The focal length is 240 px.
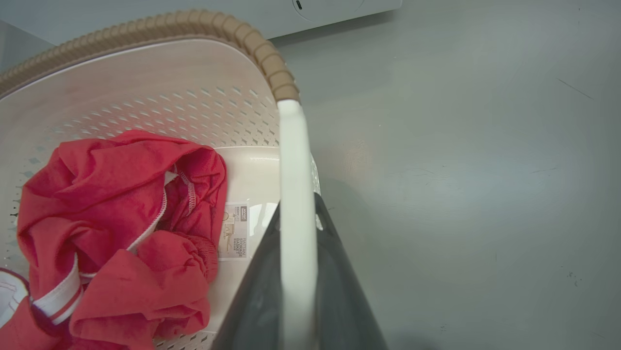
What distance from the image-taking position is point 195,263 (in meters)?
0.189

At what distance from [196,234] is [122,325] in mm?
83

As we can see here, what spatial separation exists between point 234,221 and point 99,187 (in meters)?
0.103

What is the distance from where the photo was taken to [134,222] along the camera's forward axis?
0.608ft

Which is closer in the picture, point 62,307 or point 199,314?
point 62,307

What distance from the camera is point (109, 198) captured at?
178 mm

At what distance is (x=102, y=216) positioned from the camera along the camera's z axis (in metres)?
0.176

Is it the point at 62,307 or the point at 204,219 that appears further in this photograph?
the point at 204,219

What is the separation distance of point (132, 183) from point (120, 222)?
0.105ft

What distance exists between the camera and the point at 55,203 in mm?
157

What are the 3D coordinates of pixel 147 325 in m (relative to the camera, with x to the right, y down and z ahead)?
(-0.118, 0.096, 0.168)

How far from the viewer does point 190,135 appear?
212 millimetres

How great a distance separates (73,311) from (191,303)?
7.1 cm

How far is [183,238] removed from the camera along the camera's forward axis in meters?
0.195

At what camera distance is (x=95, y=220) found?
6.81 inches

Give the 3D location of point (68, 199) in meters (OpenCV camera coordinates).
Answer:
(-0.171, 0.005, 0.161)
